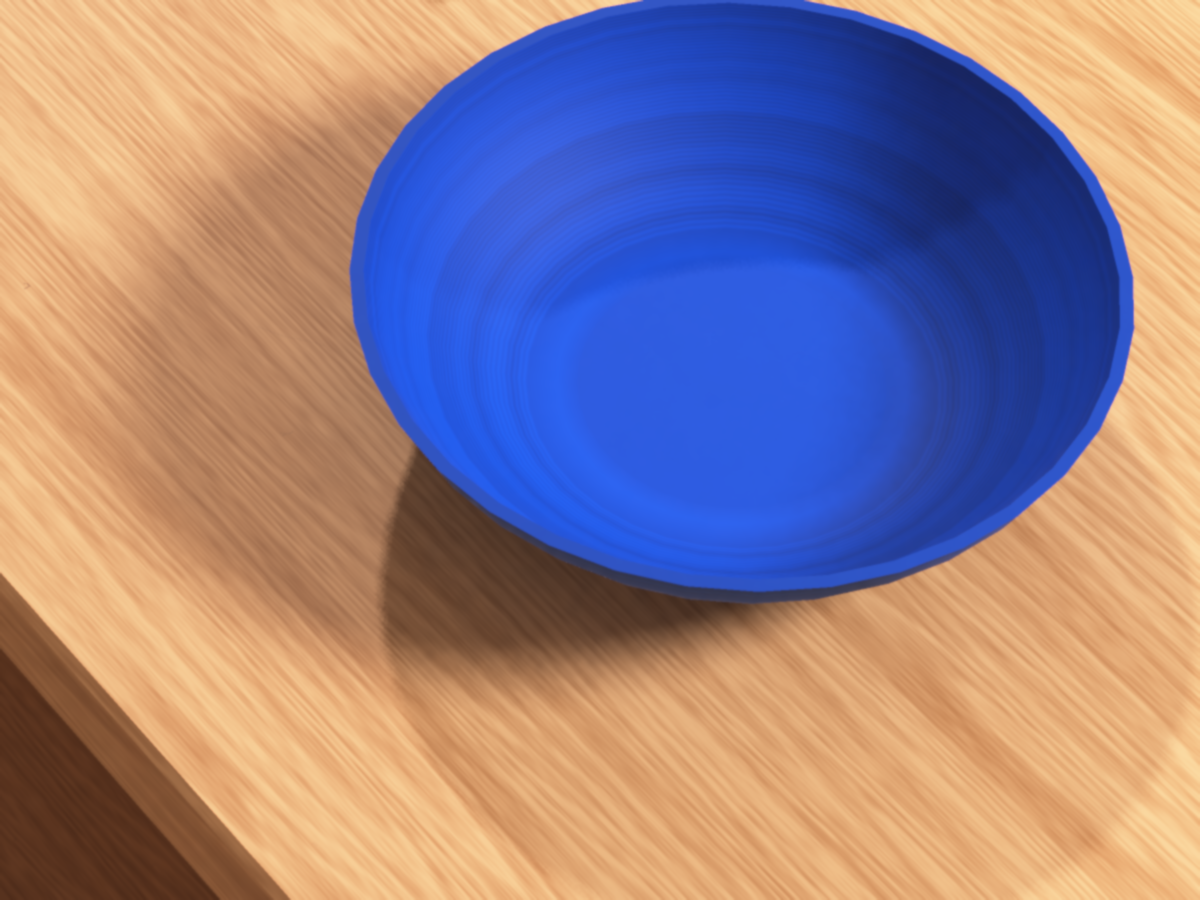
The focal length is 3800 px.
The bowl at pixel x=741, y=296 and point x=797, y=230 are 23 millimeters apart.
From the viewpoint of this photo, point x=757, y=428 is 828 millimeters away.
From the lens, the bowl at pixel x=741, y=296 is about 851 millimeters away.
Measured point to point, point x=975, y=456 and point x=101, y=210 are 208 millimeters apart.
